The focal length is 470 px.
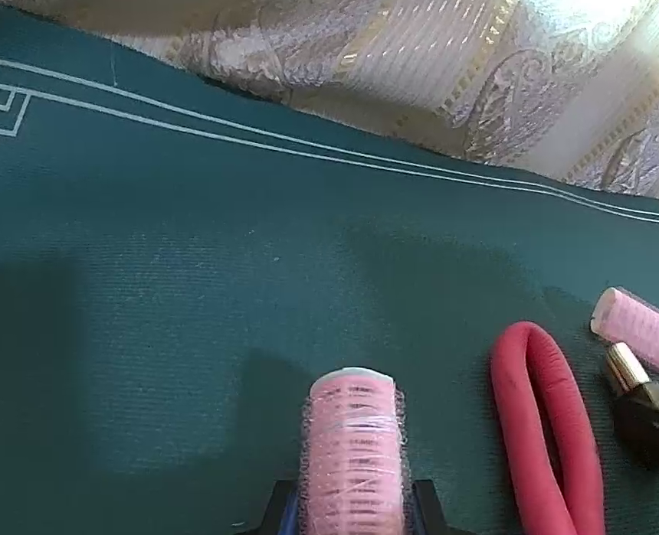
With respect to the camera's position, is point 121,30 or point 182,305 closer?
point 182,305

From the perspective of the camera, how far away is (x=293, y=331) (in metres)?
0.179

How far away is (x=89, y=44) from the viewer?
245 mm

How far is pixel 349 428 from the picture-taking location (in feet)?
0.362

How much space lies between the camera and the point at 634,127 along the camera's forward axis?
1.083 ft

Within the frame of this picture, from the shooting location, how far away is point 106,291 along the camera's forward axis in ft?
0.590

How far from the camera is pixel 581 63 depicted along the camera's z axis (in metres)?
0.273

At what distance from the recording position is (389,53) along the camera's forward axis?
276 mm

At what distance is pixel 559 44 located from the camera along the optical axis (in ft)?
0.855

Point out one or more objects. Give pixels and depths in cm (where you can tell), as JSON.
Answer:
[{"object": "dark teal mat", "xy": [56, 308], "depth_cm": 16.8}, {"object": "red foam roller", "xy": [550, 438]}, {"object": "pink hair roller", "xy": [354, 491], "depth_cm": 9.7}]

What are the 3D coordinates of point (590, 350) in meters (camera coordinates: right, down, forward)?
(0.129, 0.036, 0.205)

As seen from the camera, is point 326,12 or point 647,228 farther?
point 647,228

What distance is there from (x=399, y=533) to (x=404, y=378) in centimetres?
8.0

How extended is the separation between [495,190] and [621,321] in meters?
0.148

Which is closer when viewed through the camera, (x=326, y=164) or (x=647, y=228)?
(x=326, y=164)

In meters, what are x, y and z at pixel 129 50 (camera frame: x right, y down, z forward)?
(-0.127, -0.147, 0.263)

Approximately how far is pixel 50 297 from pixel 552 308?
0.784 feet

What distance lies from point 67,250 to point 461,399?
184 mm
